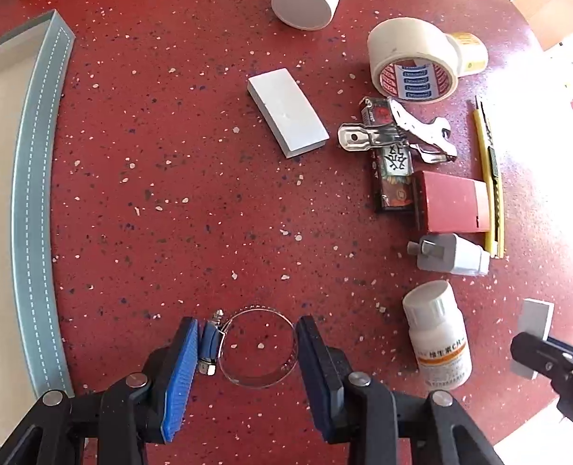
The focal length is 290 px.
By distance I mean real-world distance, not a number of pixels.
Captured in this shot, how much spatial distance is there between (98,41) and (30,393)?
225mm

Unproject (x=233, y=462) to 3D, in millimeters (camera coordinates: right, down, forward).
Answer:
(-25, 126, 120)

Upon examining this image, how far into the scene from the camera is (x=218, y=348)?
118 millimetres

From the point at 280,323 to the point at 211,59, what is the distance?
0.474 ft

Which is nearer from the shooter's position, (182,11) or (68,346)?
(68,346)

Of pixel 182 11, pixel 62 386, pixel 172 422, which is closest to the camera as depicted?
pixel 172 422

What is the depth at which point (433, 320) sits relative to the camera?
0.385 feet

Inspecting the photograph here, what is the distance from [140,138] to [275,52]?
0.09 metres

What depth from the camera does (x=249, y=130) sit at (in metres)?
0.14

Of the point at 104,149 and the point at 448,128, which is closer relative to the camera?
the point at 104,149

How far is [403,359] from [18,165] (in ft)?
0.78

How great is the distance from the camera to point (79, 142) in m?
0.12

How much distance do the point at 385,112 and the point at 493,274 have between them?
0.12 m

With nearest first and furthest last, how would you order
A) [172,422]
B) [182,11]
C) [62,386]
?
1. [172,422]
2. [62,386]
3. [182,11]

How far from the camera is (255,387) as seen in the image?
12.7 cm

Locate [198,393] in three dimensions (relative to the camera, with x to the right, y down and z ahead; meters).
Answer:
(-0.041, 0.080, 0.122)

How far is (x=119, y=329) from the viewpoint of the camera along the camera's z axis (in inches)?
4.64

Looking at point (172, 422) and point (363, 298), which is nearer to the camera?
point (172, 422)

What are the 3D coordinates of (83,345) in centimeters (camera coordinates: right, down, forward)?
(-10.3, 5.8, 11.3)

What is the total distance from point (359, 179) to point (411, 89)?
0.07 meters

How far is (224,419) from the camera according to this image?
123 mm

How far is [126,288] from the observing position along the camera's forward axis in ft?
0.40

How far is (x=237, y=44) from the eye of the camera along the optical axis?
140mm
